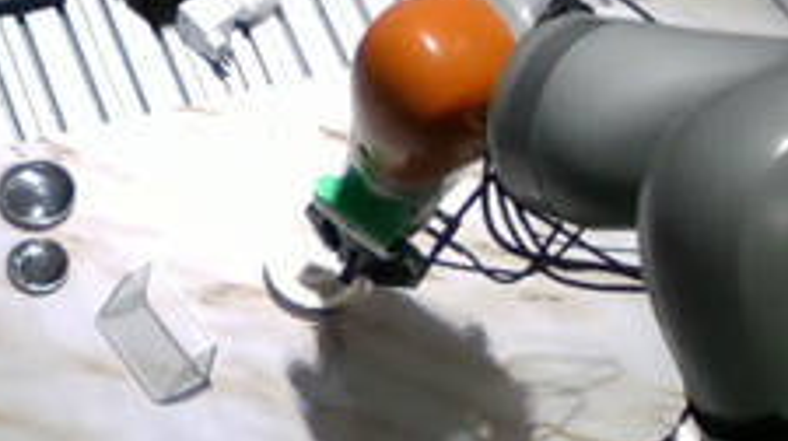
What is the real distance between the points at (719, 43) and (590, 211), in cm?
12.7
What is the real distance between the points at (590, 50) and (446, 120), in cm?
17.3
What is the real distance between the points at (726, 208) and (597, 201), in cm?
19.0
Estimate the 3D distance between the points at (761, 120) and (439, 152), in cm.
38.8
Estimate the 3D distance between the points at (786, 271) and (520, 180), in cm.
25.9
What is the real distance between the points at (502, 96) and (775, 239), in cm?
27.4
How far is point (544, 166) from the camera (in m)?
1.007
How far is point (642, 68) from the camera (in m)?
0.966
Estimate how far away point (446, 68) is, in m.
1.127
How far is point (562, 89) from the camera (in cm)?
98.9
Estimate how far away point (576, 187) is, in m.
0.996
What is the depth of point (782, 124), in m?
0.814
